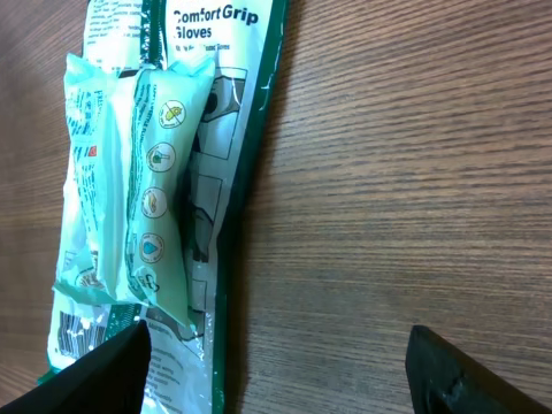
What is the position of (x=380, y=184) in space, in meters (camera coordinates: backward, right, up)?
(-0.142, 0.040, 0.009)

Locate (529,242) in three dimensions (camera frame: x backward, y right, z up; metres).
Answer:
(-0.118, 0.081, -0.011)

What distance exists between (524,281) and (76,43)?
278 millimetres

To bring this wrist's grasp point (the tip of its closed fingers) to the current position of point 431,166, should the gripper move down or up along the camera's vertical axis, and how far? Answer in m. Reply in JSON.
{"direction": "up", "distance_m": 0.049}

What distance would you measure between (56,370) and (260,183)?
0.602 ft

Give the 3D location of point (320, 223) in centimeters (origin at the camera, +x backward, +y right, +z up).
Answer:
(-15.6, 1.9, -0.7)

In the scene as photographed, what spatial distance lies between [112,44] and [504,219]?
201 millimetres

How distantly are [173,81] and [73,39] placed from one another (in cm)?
13.7

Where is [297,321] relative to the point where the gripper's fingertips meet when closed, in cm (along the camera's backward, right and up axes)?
(-7.0, 0.9, -1.6)

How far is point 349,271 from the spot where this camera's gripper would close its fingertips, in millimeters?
63

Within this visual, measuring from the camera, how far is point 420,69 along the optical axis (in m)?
0.13

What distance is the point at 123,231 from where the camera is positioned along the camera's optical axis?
6.31 inches

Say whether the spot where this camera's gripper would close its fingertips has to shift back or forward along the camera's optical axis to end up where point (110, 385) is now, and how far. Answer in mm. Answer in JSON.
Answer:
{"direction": "back", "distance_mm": 21}

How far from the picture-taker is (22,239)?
0.971ft

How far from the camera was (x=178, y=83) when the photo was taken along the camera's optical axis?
158 millimetres

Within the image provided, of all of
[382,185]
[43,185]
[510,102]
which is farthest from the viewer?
[43,185]

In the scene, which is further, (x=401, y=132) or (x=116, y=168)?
(x=116, y=168)

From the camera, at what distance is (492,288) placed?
4.87 inches

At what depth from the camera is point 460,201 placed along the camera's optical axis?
0.13m

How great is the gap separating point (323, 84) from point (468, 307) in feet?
0.33

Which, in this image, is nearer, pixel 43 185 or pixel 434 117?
pixel 434 117

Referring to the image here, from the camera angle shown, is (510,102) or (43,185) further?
(43,185)

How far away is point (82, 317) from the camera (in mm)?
215

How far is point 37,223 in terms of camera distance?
281 millimetres

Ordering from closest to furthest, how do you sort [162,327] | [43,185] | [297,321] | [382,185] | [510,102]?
[510,102], [382,185], [297,321], [162,327], [43,185]

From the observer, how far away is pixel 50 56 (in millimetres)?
260

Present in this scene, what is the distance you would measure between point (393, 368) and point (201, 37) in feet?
0.53
